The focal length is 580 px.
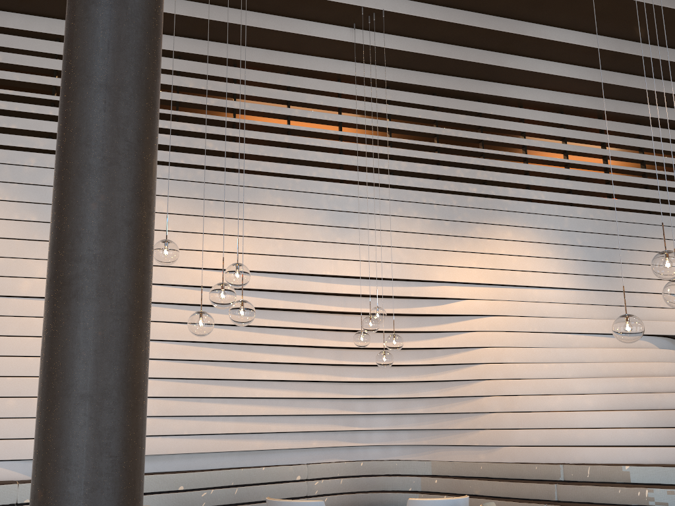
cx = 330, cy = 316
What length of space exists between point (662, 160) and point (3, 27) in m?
7.91

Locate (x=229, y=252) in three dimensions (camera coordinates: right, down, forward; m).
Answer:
(-1.02, -0.64, 5.85)

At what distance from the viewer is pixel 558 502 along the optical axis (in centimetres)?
576

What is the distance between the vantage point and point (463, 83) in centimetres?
694

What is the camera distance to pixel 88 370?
1986 mm

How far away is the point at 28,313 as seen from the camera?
17.2ft

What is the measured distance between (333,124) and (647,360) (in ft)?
14.9

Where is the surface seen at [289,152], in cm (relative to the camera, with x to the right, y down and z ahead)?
(-45, -175, 622)

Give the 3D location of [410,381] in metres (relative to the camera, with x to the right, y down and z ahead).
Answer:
(0.90, 0.74, 6.58)

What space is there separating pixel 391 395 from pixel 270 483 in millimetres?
1657

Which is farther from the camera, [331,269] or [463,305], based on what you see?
[463,305]

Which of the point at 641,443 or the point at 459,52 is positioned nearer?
the point at 641,443

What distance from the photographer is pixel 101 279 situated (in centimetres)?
205

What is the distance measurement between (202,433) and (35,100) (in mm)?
3652

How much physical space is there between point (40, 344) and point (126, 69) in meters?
3.72

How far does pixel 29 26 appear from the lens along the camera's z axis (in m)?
5.76

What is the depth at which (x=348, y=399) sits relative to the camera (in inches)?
260

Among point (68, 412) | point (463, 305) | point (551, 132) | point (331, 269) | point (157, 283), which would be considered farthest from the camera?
point (551, 132)

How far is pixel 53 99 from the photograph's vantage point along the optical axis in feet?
18.6

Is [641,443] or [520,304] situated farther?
[520,304]

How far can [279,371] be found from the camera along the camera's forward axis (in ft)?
20.1

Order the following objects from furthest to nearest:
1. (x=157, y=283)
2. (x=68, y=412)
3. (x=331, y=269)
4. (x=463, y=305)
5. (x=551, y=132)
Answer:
1. (x=551, y=132)
2. (x=463, y=305)
3. (x=331, y=269)
4. (x=157, y=283)
5. (x=68, y=412)

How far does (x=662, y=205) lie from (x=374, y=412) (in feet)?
15.2
